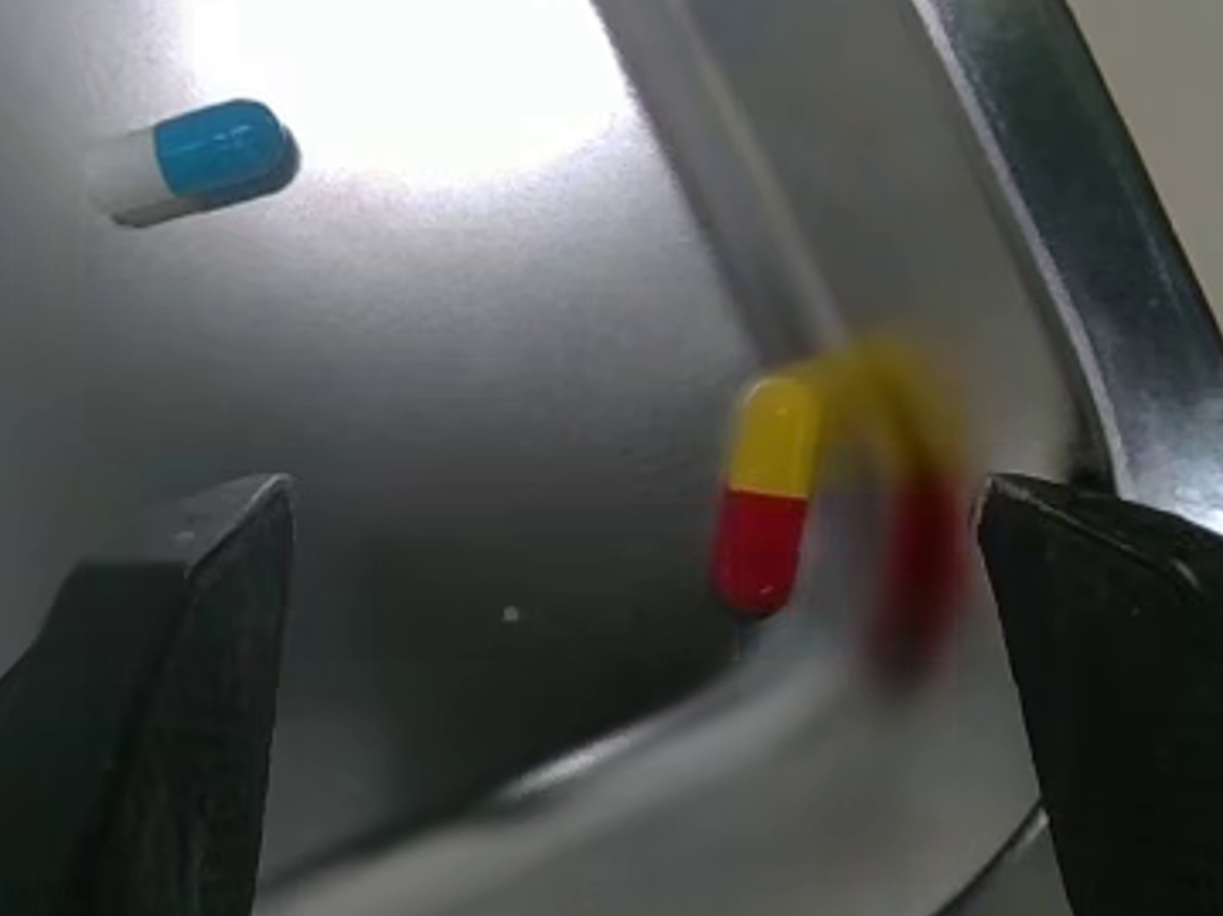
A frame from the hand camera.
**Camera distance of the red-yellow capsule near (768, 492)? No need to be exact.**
12 centimetres

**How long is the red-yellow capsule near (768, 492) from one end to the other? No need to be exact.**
2 centimetres

